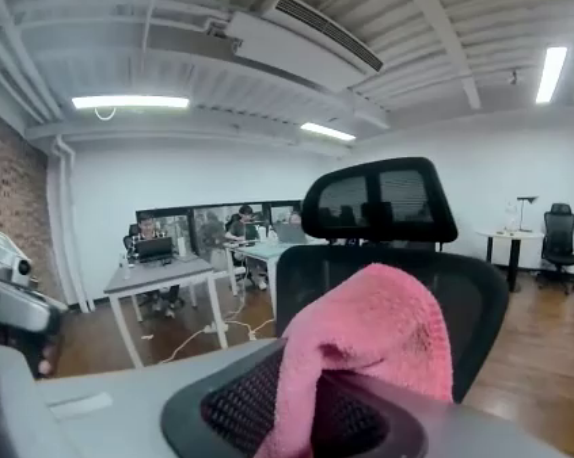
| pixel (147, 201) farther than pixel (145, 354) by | 5.0 ft |
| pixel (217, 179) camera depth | 12.0 ft |
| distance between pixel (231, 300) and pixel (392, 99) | 13.4 ft |
